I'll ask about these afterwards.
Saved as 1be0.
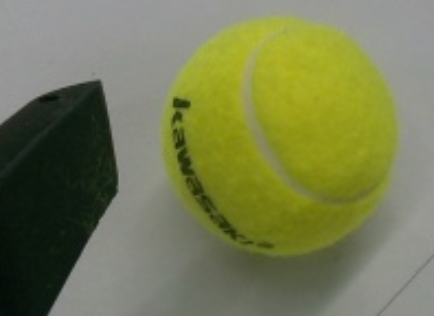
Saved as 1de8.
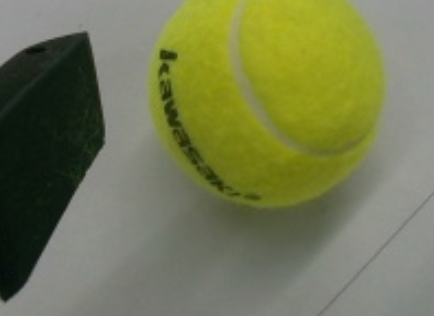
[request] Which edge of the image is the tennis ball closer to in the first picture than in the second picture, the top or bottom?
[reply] bottom
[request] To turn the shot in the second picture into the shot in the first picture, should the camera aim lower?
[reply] no
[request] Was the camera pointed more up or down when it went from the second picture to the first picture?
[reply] up
